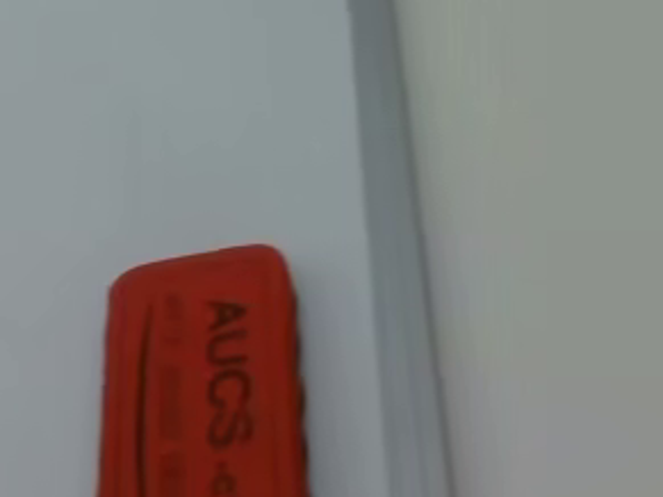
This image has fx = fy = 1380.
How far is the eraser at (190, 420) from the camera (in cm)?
39.0
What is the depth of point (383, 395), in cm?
41.9
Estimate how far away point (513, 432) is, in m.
0.411
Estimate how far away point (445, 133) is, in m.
0.495
